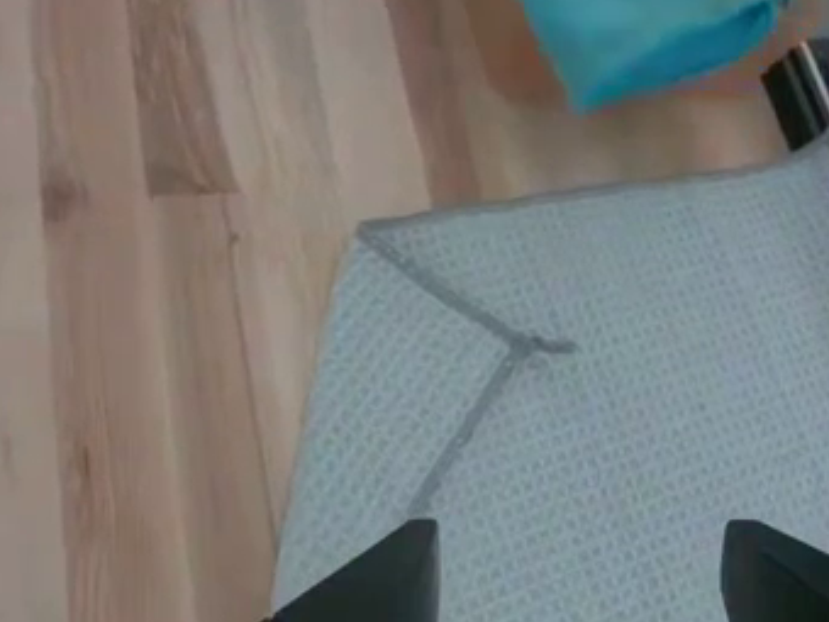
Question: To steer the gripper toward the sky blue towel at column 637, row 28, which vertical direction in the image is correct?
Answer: up

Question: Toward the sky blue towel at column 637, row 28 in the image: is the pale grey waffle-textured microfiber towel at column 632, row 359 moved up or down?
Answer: up

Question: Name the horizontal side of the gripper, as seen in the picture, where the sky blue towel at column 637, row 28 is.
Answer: right

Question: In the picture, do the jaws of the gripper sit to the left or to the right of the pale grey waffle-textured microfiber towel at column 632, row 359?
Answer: left

